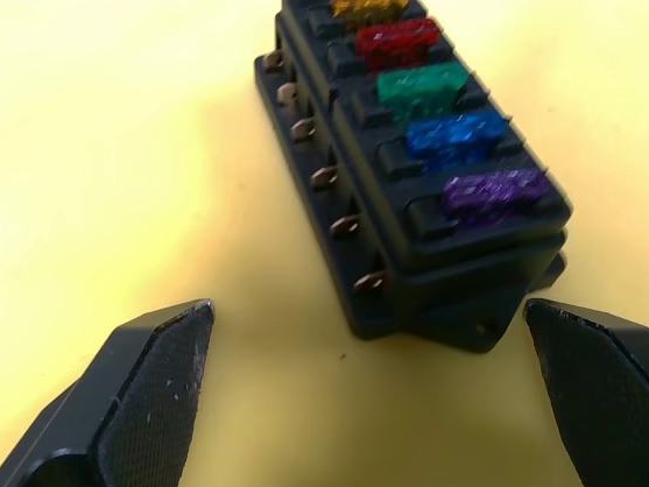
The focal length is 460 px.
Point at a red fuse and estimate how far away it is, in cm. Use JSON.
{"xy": [395, 46], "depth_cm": 11.1}
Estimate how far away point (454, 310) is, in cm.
9.6
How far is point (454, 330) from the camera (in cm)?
9.6
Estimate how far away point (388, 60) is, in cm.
11.3
